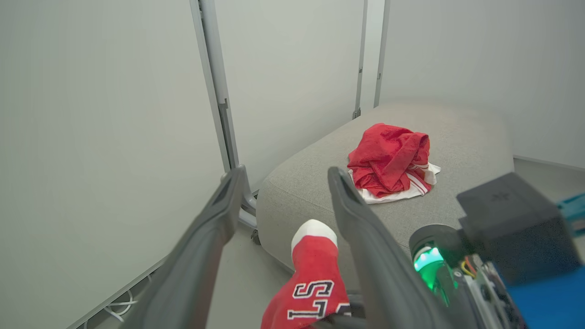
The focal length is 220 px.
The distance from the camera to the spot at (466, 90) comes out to 115 cm.
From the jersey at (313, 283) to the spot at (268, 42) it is 86 cm.
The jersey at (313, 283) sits 14 cm from the camera.
